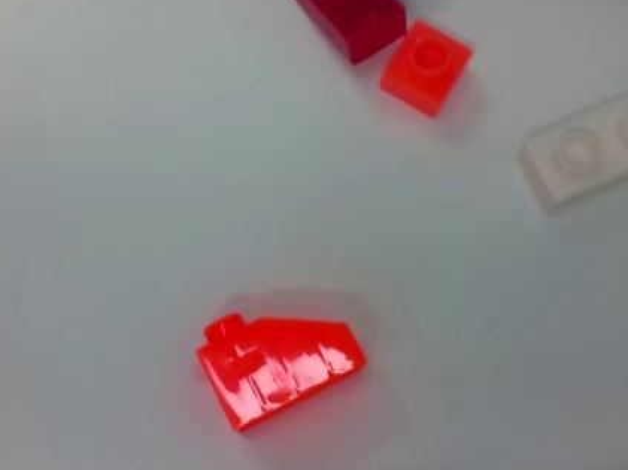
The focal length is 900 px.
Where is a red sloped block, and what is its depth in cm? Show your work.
Location: (279, 367)
Endpoints: (212, 384), (336, 322)
Span in the image = √((336 - 212)² + (384 - 322)²) = 139 px
Real span ≈ 3.0 cm
Depth = focal length × real span / span in the image = 900 × 3.0 / 139 = 19.4 cm
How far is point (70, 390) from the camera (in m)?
0.202
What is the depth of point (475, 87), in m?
0.216
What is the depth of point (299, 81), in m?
0.217
